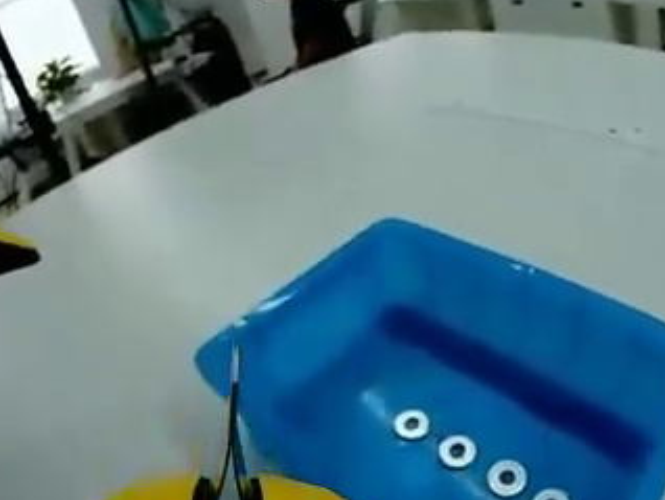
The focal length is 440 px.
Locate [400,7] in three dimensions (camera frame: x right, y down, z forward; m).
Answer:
(0.605, -1.797, 2.961)

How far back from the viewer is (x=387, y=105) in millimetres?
571

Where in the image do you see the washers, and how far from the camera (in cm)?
[459, 450], 16.5 cm

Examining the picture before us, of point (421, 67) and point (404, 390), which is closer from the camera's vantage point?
point (404, 390)

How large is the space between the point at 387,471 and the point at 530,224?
0.659ft

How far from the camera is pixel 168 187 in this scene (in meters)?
0.491

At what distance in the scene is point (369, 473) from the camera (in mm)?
164

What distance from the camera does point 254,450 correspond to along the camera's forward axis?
0.182m

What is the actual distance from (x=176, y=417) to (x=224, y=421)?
2.8cm

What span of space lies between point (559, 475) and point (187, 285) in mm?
267

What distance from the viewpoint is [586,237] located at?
0.873 feet

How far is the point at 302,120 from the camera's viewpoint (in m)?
0.588

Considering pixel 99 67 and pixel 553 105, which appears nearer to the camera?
pixel 553 105

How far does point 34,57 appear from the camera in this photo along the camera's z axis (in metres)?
3.019

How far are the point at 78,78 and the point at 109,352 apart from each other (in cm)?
305.5

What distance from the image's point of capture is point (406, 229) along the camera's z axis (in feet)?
0.700

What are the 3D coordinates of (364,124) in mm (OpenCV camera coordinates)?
(44, -151, 524)

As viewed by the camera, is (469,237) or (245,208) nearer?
(469,237)
